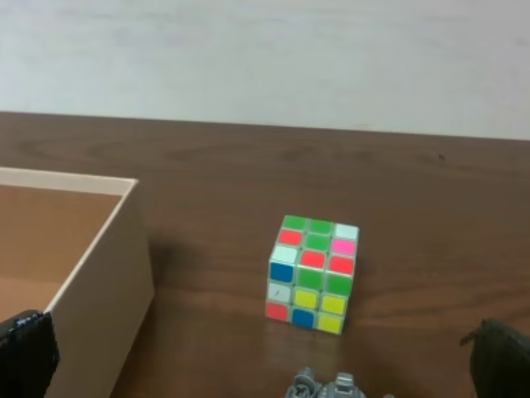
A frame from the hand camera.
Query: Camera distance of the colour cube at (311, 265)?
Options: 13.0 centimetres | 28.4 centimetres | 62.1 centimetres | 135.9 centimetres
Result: 28.4 centimetres
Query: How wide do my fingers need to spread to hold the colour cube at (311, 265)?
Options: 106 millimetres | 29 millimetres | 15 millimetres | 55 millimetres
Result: 55 millimetres
